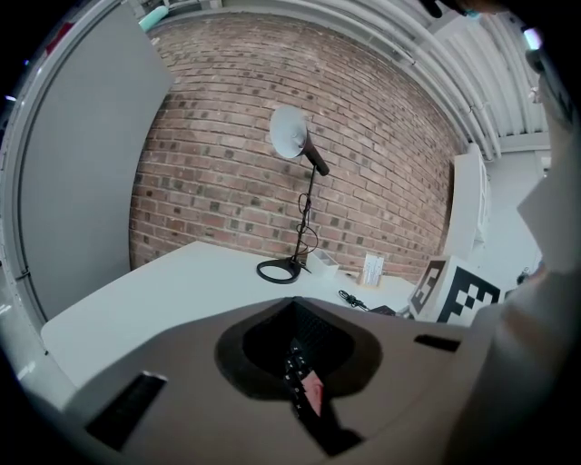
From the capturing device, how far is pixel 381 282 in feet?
1.945

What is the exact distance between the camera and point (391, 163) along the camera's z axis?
0.660 metres

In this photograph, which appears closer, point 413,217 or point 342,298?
point 342,298

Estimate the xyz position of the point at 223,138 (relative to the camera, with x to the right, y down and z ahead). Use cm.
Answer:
(-29.6, -40.3, 49.5)

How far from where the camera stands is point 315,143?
57.0cm

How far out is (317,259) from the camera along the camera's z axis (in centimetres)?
52.5

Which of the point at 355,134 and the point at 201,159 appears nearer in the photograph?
the point at 201,159

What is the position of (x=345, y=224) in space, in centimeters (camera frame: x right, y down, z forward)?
(27.0, -2.9, 66.1)

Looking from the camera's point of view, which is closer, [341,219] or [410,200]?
[341,219]

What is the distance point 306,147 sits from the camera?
0.363m

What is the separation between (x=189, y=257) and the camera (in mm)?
377

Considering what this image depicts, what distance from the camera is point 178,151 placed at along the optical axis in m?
0.462

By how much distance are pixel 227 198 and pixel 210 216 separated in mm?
110

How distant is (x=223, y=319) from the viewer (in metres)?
0.065

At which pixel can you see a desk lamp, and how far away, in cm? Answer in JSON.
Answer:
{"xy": [292, 137], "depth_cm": 38.1}

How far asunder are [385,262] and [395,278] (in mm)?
123

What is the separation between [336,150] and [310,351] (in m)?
0.731

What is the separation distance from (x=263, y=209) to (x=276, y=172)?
171 millimetres
